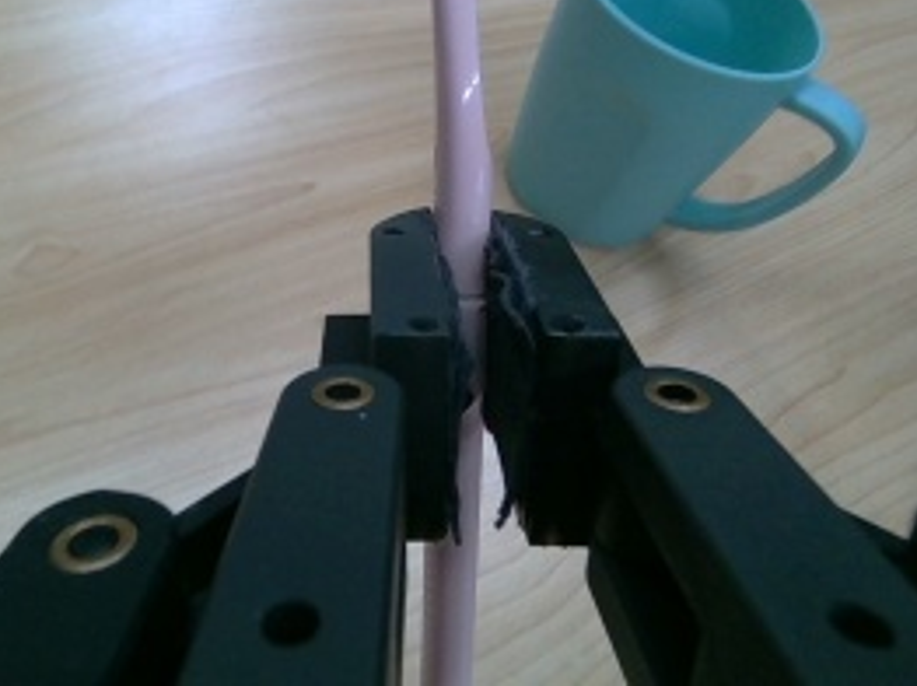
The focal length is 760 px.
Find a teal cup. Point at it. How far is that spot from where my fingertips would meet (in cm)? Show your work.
Where the fingertips would meet: at (453, 279), depth ≈ 11.2 cm
Teal cup: at (624, 61), depth ≈ 24.3 cm
Forward = object depth - fingertip depth = 24.3 - 11.2 = 13.1 cm
Right of the fingertips ≈ 6.7 cm
Down from the fingertips ≈ -6.8 cm
Distance = √(forward² + right² + down²) = √(13.1² + 6.7² + (-6.8)²) = 16.2 cm
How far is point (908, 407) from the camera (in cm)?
30.3
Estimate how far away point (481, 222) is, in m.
0.102
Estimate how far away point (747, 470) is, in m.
0.062
